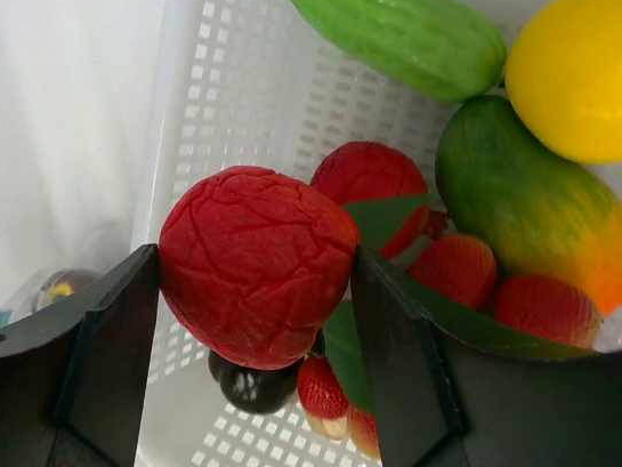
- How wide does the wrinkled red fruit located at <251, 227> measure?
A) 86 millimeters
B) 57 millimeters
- B
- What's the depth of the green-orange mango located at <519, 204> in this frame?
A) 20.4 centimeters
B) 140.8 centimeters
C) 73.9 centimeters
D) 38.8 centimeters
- A
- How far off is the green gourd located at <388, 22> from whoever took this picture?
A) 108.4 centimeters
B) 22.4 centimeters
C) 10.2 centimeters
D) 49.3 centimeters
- B
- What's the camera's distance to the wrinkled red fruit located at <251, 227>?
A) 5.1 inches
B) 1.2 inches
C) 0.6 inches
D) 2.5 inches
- A
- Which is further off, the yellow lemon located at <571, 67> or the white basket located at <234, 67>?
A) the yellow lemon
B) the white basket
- B
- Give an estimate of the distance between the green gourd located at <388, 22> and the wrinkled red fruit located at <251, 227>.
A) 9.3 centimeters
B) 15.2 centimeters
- B
